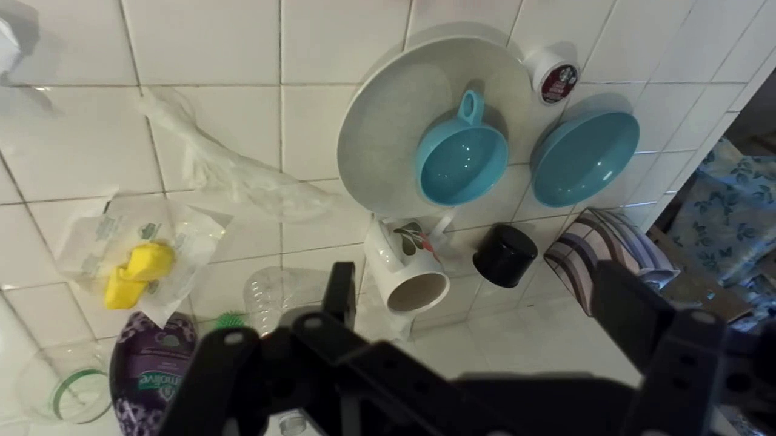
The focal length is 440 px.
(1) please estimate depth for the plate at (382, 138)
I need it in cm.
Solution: It's about 47 cm away.
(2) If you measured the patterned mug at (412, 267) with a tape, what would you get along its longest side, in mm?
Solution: Roughly 126 mm at its longest.
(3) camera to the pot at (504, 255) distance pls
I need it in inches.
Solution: 24 in, roughly.
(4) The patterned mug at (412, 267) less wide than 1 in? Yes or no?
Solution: No
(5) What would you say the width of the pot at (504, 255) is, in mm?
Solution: Probably around 76 mm.
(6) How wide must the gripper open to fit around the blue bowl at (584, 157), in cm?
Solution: I'd say 14 cm.
